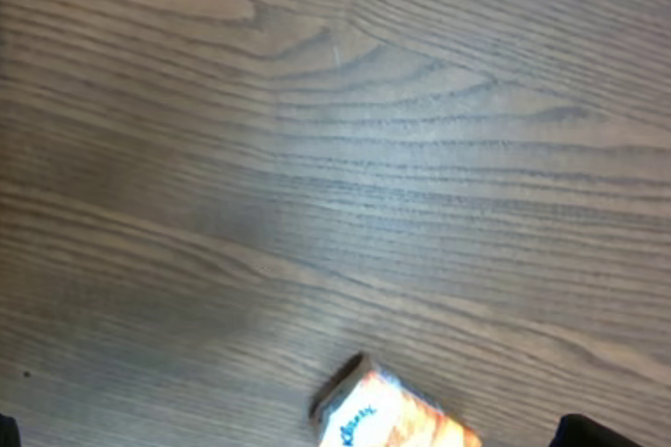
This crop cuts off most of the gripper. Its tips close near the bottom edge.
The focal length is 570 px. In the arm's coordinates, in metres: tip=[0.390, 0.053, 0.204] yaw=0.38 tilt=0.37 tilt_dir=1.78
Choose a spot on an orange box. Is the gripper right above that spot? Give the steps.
Orange box: pixel (392, 439)
Where the gripper would land: (249, 266)
Offset right in the picture ≈ 0.074 m
Offset up in the picture ≈ -0.087 m
Picture right, in the arm's axes = (cos(yaw), sin(yaw)) = (cos(0.38), sin(0.38)) = (0.929, 0.371)
Picture up, in the arm's axes = (-sin(yaw), cos(yaw)) = (-0.371, 0.929)
Move = offset right · picture right + offset up · picture up = 0.074 · (0.929, 0.371) + (-0.087) · (-0.371, 0.929) = (0.101, -0.053) m
Target = tip + move = (0.390, 0.053) + (0.101, -0.053) = (0.491, 0.000) m
Length of the move = √(0.101² + (-0.053)²) = 0.114 m
Lined up (within 0.02 m)? 0.114 ≥ 0.02, so no
